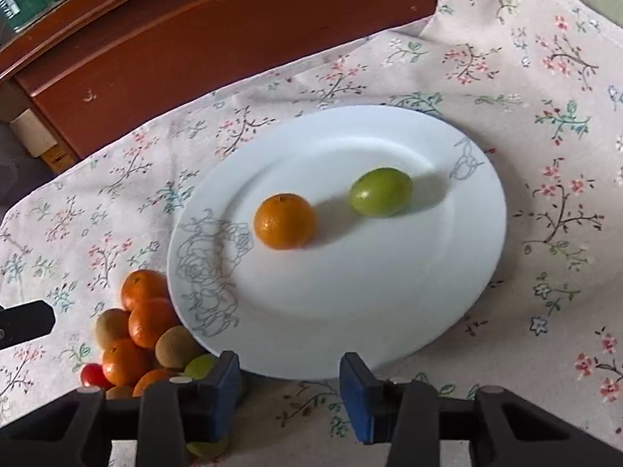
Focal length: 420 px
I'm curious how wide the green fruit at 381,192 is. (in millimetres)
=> 36 millimetres.
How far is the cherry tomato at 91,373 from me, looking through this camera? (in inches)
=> 9.4 inches.
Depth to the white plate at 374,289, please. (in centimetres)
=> 21.6 centimetres.
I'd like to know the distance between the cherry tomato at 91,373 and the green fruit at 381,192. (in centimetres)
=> 20.6 centimetres.
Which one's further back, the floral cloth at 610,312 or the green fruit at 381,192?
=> The green fruit.
